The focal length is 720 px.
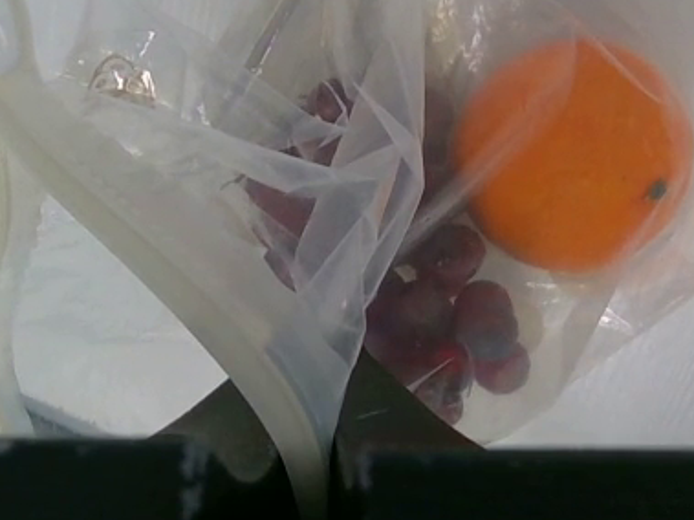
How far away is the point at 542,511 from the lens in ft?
0.10

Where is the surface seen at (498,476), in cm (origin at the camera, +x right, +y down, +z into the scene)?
(0.7, 1.0, 3.2)

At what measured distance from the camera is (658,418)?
1.049ft

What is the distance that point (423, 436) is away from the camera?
0.08 meters

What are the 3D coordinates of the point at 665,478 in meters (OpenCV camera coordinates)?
(0.014, 0.010, 0.032)

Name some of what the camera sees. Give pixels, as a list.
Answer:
- bag [271, 200]

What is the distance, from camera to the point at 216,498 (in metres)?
0.04

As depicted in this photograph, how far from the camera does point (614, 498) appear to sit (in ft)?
0.10

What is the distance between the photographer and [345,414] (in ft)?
0.29

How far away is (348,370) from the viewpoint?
0.10m

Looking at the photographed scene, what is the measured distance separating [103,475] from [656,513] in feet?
0.08

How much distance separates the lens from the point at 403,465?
0.03 metres
